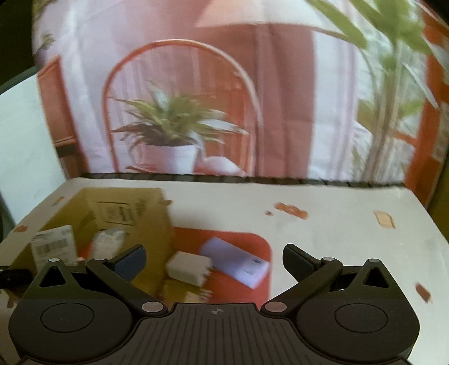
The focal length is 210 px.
camera depth of the white charger plug seen at (188, 268) (inches) = 10
the pale lilac power bank seen at (238, 264) depth from viewpoint (inches) = 10
object length the white charger plug seen at (188, 268) (inches) = 2
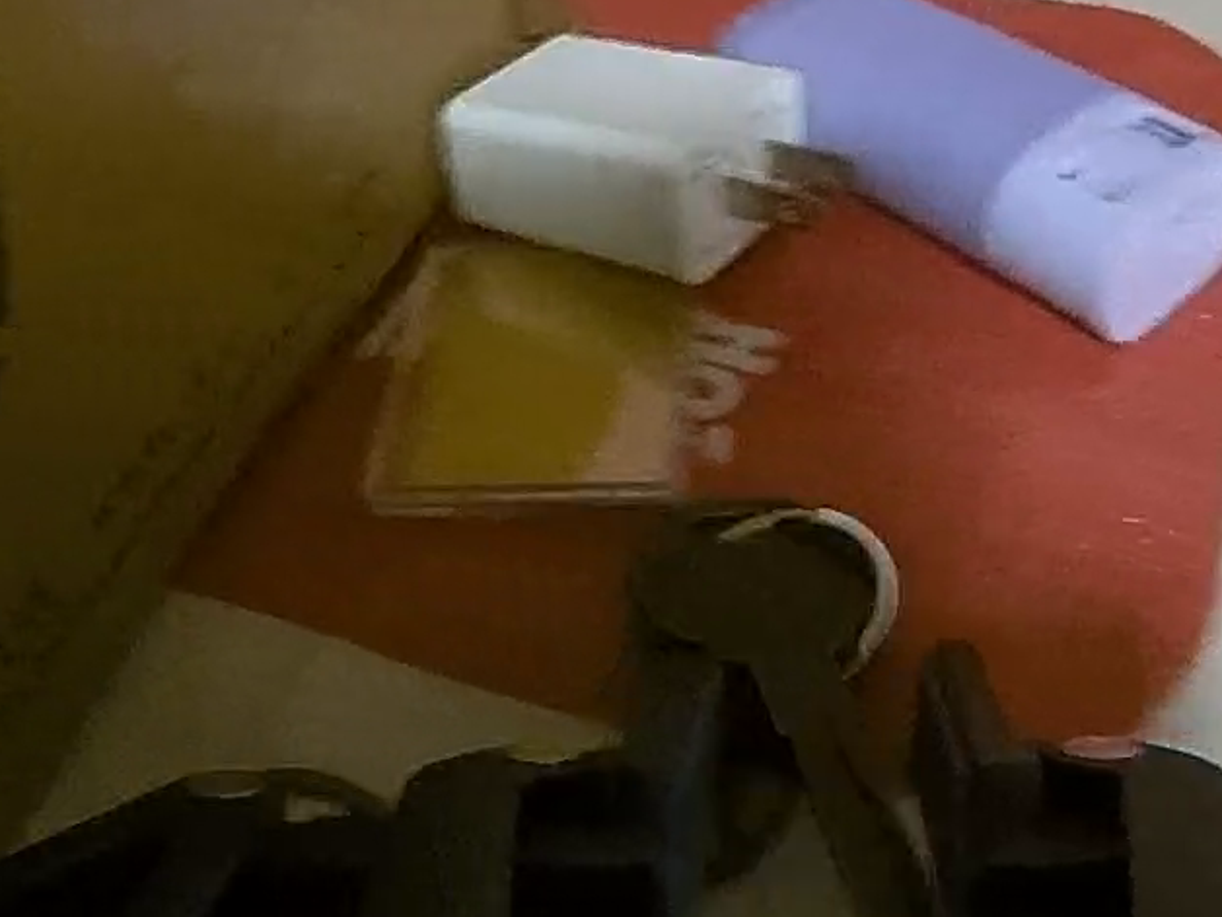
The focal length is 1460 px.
camera depth of the purple power bank seen at (1008, 146) (inches) = 9
object length the purple power bank seen at (1008, 146) (inches) = 4
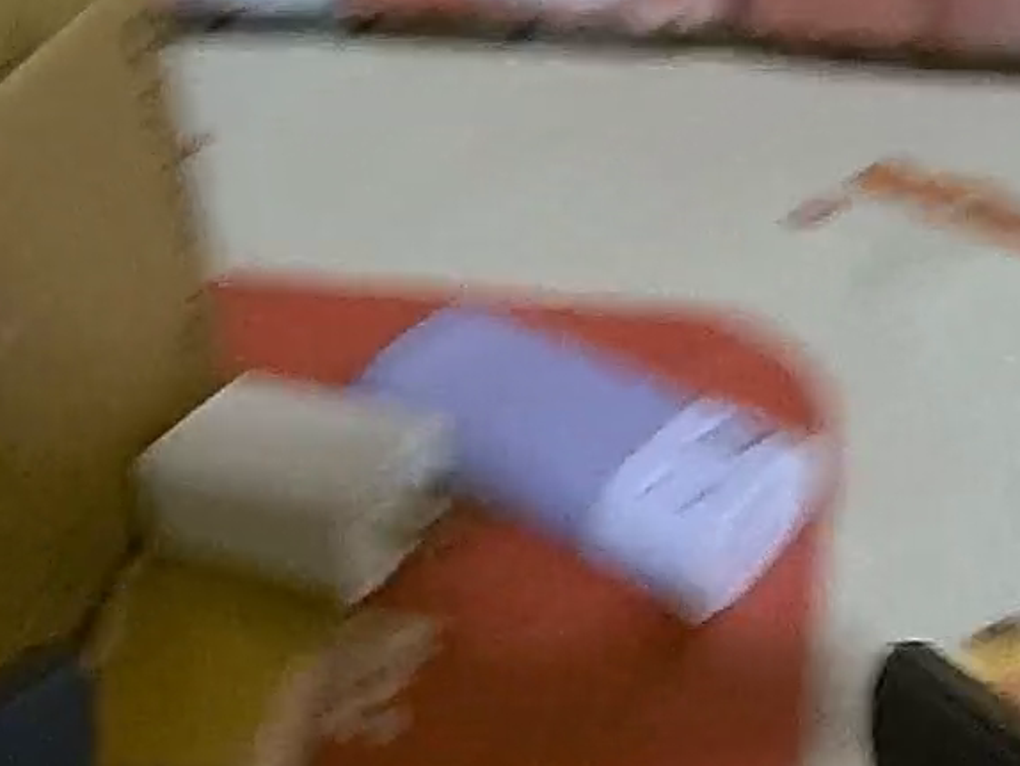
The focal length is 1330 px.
camera depth of the purple box seen at (601, 454) (inches) = 10
object length the purple box seen at (601, 454) (inches) = 4
